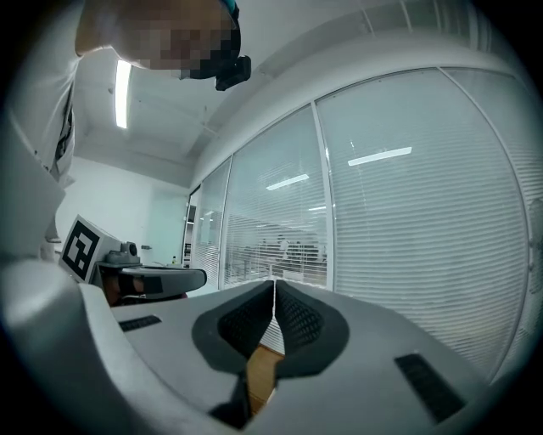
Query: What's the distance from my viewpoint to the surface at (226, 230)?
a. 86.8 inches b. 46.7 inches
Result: b
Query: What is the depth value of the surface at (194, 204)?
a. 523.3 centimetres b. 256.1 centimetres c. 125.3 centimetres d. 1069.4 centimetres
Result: b
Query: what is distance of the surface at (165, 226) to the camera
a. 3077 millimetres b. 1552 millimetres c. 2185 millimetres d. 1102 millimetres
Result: c
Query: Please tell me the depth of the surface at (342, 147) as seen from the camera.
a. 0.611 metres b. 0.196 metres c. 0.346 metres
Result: a
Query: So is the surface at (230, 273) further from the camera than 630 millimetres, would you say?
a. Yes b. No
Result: a
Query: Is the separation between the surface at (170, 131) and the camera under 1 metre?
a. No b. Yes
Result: a
